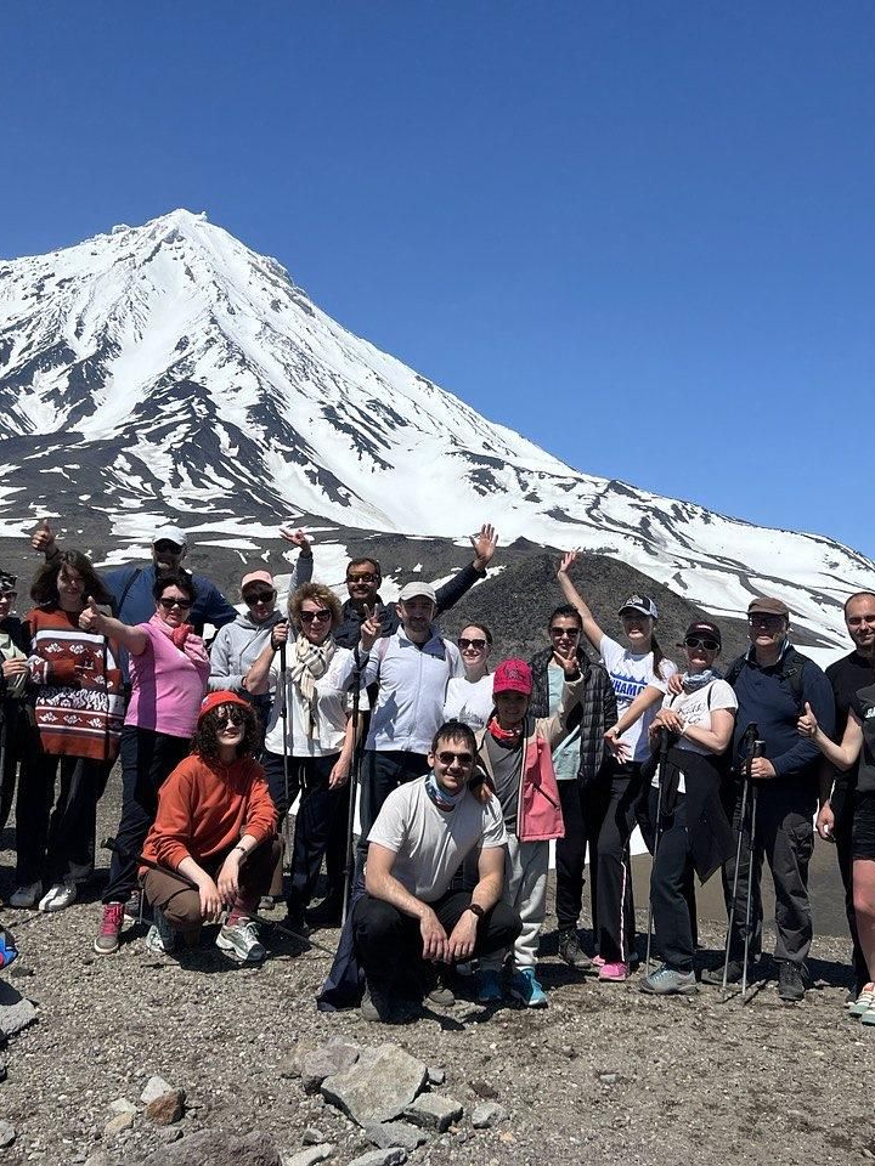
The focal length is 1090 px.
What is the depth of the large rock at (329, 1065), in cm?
451.6
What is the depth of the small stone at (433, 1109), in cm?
417.2
